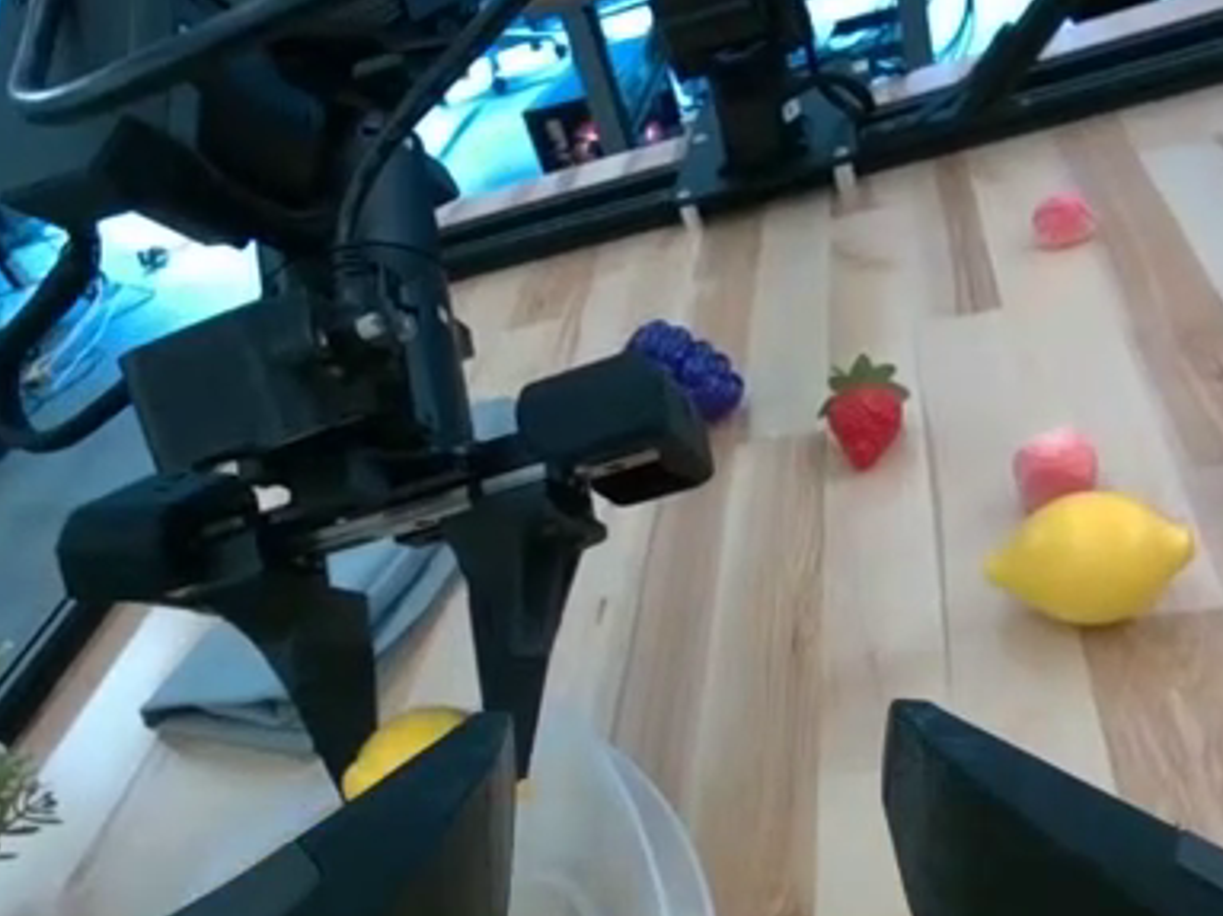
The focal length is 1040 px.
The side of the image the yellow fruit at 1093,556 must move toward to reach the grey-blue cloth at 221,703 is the left.
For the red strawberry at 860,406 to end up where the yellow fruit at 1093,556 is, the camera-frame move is 4.6 centimetres to the right, 6.7 centimetres down and 11.7 centimetres back.
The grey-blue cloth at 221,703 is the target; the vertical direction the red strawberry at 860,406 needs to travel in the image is down.
